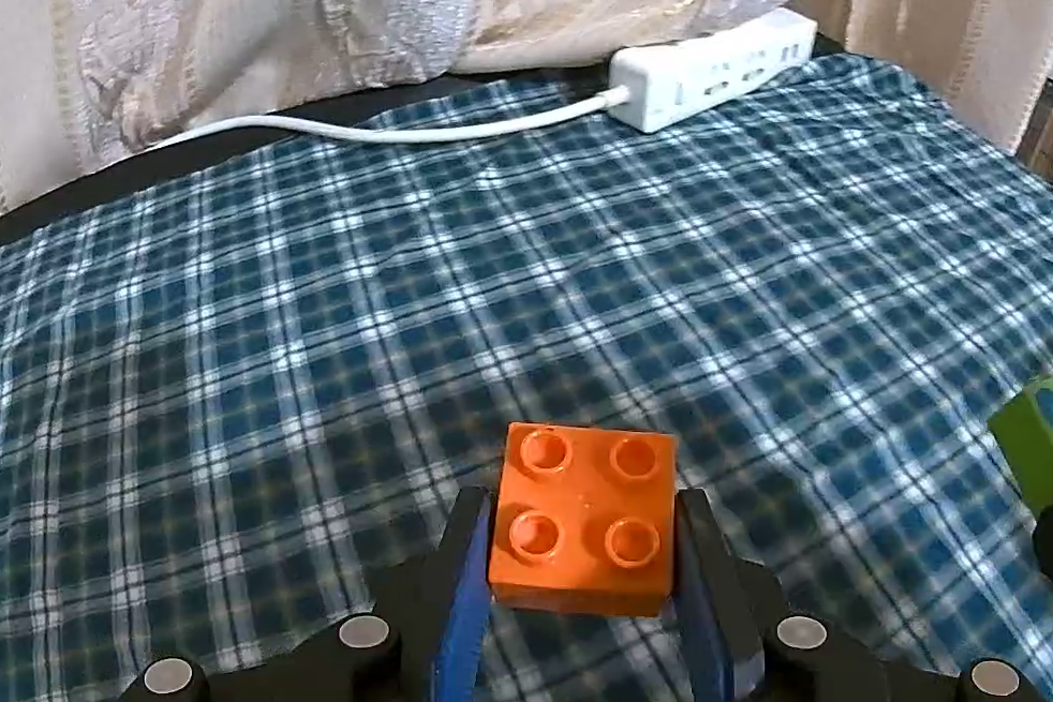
Suppose a cable pulls the orange brick located at (584, 499) and the power strip toward the lens at the same speed. Does the power strip arrive first? no
If a portrait-mode effect kept the foreground crisp and blurred the background, which of the orange brick located at (584, 499) or the power strip would end up blurrier? the power strip
Placing a thin print of this photo face down on a lightbox and looking down through the paper, which side would the checked cloth located at (161, 422) appear on: left or right? right
